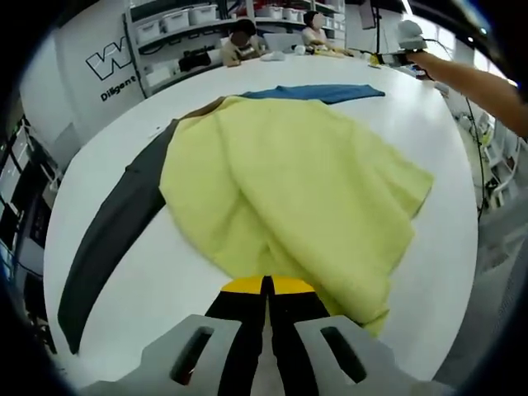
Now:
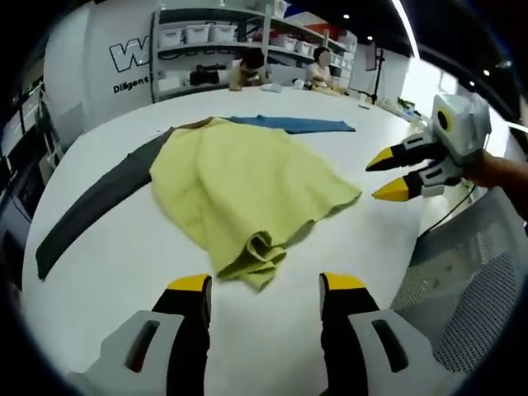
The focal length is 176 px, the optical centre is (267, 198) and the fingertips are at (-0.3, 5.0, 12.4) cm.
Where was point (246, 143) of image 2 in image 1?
[282, 123]
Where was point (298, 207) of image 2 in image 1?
[390, 210]
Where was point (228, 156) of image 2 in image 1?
[269, 146]
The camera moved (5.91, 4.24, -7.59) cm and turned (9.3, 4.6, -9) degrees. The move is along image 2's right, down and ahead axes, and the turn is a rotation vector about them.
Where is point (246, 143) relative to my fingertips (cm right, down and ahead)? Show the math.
Same point in image 1: (282, 123)
Lens distortion: too large to triangulate
Depth by eye ≈ 32.3 cm
Right of the camera ≈ -4.1 cm
Down from the camera ≈ -10.3 cm
From the fingertips = (right, down, depth) - fingertips = (-4.1, -10.3, 32.3) - (-0.3, 5.0, 12.4) = (-3.8, -15.3, 19.9) cm
If I closed now, would that point be between the fingertips? no
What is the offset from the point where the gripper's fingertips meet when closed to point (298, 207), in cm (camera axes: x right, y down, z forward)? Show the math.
Same point in image 1: (390, 210)
Lens distortion: too large to triangulate
Depth by eye ≈ 20.1 cm
Right of the camera = (x - centre x) * depth / focal length = (298 - 267) * 20.1 / 176 = 3.5 cm
Down from the camera = (y - centre y) * depth / focal length = (207 - 198) * 20.1 / 176 = 1.0 cm
From the fingertips = (right, down, depth) - fingertips = (3.5, 1.0, 20.1) - (-0.3, 5.0, 12.4) = (3.8, -4.0, 7.7) cm
If I closed now, would that point be between the fingertips? no
